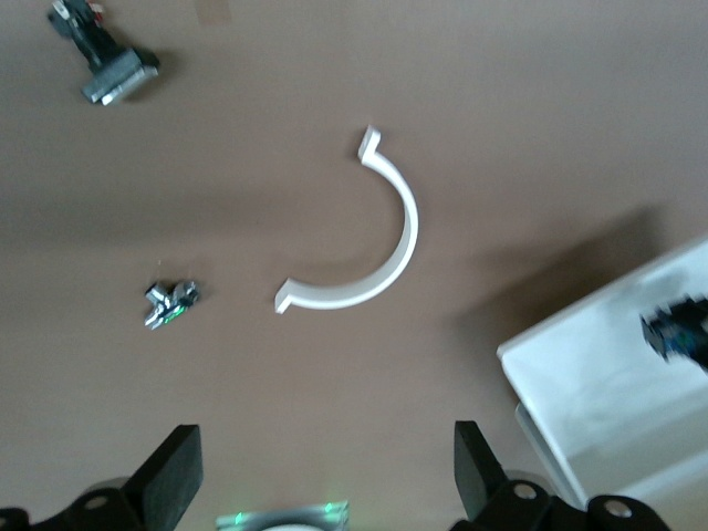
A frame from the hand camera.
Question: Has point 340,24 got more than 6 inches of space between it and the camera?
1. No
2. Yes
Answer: 2. Yes

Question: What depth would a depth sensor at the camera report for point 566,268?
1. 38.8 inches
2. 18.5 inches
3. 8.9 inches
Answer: 2. 18.5 inches

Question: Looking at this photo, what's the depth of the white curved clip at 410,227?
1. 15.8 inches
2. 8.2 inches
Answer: 1. 15.8 inches

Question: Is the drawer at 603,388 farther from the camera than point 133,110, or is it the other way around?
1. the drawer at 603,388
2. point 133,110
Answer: 1. the drawer at 603,388

